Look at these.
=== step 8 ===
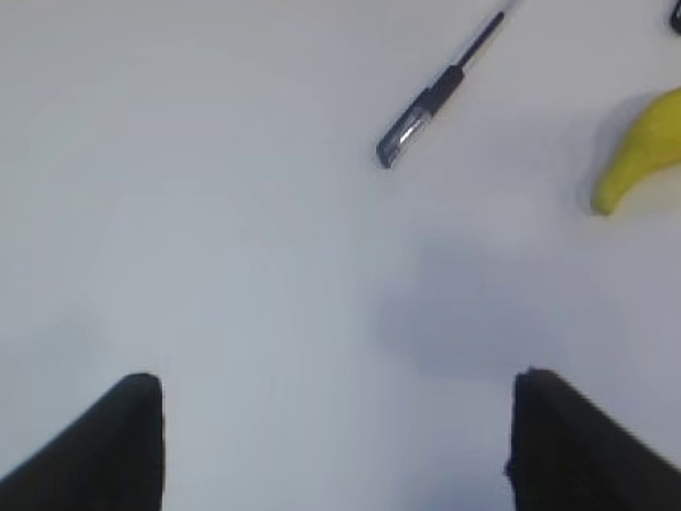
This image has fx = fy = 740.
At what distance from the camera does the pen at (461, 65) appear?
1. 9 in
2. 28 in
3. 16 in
3
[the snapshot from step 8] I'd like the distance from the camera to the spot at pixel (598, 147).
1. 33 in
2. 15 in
2
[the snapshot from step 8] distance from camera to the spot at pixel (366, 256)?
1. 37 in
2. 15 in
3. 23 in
2
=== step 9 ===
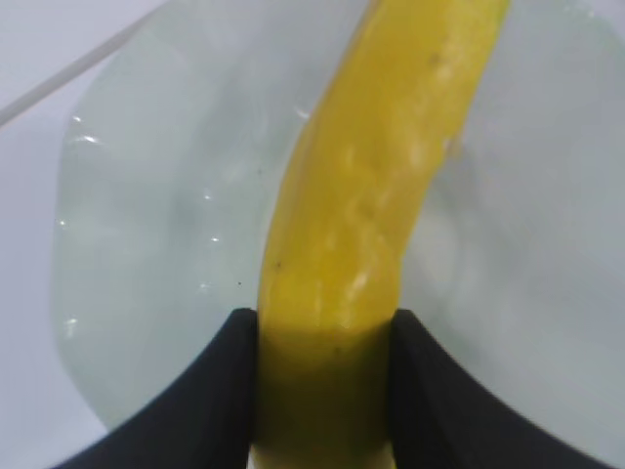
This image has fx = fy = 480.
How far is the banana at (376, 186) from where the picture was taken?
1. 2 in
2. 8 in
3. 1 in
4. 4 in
4
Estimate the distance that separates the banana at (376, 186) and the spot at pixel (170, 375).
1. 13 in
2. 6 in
2
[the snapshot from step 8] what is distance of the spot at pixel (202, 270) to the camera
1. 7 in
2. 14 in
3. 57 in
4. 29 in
2
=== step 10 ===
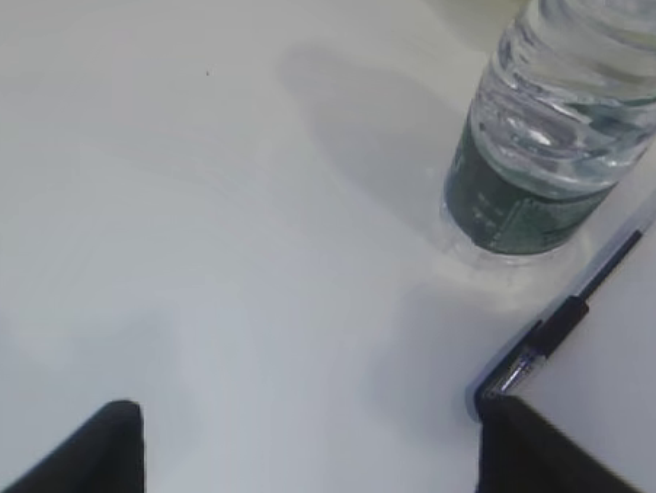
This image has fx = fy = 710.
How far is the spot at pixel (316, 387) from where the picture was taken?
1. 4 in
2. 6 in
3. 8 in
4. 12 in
4
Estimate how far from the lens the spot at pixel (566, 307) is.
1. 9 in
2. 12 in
2
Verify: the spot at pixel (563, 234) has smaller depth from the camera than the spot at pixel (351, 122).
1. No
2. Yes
2
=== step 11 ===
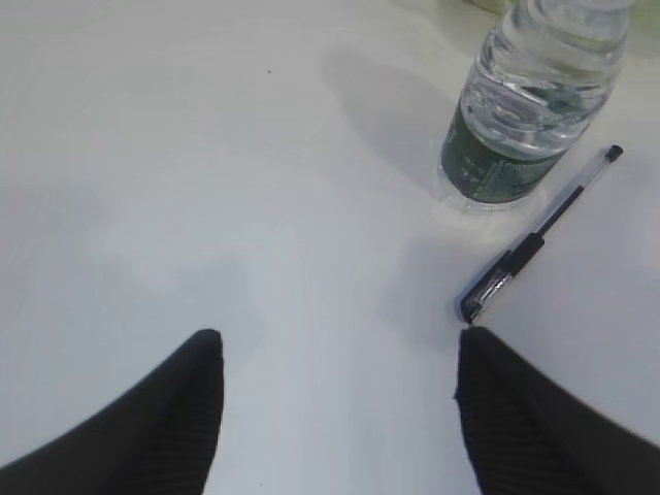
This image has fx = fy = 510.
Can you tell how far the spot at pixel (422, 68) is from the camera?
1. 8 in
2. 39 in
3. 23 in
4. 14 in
4
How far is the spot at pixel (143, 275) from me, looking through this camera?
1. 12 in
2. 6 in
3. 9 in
1
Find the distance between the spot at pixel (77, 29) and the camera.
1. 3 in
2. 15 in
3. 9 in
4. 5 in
2
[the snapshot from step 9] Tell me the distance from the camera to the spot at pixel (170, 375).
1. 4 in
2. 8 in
2
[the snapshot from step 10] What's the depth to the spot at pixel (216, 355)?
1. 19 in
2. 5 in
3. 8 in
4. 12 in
4
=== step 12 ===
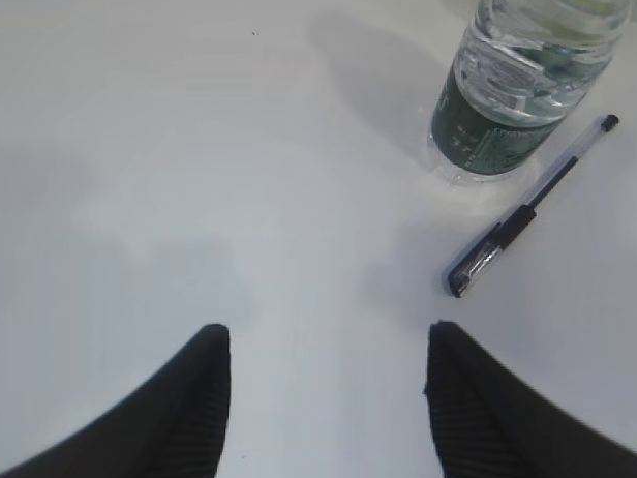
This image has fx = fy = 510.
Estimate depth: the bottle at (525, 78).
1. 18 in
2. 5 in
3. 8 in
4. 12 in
3
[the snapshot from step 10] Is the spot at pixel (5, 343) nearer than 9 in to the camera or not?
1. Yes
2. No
2
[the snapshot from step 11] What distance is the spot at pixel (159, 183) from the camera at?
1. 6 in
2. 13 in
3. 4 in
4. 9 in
2
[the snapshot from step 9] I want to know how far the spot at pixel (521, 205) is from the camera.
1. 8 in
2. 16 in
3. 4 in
1
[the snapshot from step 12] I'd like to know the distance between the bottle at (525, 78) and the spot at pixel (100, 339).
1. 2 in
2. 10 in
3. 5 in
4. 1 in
2
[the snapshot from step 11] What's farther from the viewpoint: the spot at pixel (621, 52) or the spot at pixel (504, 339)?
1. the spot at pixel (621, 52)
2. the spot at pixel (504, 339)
2
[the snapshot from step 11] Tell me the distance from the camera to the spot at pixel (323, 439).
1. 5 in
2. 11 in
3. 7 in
2
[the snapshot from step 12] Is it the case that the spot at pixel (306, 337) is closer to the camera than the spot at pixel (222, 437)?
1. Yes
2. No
2
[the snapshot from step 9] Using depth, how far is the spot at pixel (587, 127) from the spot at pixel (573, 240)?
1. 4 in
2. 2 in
2
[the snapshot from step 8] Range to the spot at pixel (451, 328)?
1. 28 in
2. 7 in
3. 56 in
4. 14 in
4
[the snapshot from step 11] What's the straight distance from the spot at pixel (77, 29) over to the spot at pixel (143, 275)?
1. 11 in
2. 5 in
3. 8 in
3
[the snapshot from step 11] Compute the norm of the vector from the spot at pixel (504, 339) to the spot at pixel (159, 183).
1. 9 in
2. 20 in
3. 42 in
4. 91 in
1
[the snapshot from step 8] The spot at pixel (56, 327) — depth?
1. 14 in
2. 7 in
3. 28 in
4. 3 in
1
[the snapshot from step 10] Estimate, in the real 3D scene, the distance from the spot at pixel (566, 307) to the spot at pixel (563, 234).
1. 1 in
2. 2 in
2
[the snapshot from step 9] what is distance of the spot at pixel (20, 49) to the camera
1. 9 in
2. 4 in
1
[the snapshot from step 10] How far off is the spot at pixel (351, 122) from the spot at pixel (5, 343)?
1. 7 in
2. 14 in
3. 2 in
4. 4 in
1
